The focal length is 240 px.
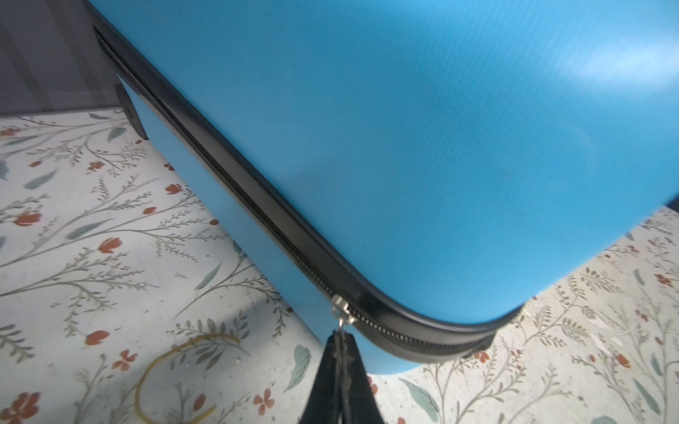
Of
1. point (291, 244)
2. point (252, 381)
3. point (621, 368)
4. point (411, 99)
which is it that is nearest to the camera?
point (411, 99)

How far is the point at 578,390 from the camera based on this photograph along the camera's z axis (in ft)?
0.634

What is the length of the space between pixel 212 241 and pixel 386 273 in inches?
7.78

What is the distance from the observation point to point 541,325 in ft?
0.744

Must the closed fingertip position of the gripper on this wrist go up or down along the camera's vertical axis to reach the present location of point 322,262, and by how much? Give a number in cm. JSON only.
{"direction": "up", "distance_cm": 3.3}

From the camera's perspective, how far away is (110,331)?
162 millimetres

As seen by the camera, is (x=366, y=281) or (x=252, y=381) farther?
(x=252, y=381)

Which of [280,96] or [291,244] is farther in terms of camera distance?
[291,244]

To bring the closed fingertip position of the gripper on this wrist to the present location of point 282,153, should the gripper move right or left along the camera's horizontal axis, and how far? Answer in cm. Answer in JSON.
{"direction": "left", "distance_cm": 2.0}

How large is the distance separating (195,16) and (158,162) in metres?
0.247

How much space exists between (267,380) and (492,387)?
169mm

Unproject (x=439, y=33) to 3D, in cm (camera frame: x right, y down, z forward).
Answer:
(1.8, -3.0, 4.3)

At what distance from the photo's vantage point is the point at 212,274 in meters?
0.201

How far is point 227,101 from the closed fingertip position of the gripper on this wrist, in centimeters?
10.3

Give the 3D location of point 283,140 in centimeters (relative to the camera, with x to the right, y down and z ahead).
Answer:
(-2.0, -2.3, 8.2)

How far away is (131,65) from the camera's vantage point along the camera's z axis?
0.488ft

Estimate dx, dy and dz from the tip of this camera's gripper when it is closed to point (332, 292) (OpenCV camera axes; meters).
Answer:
(-0.002, -0.021, 0.000)

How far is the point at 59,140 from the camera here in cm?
27.0

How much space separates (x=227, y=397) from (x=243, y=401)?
10 millimetres

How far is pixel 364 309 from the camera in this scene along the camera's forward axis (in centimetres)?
8.6

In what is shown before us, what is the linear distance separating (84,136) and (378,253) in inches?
15.36

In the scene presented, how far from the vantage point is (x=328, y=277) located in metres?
0.092

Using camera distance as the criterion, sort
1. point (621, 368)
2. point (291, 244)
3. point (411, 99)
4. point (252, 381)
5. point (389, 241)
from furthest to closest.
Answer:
1. point (621, 368)
2. point (252, 381)
3. point (291, 244)
4. point (389, 241)
5. point (411, 99)

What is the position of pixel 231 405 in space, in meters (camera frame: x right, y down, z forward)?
(-0.068, 0.113, 0.148)

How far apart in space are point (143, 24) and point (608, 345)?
42.6 cm

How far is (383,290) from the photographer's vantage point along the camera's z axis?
0.082 m

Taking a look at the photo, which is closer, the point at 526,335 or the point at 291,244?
the point at 291,244
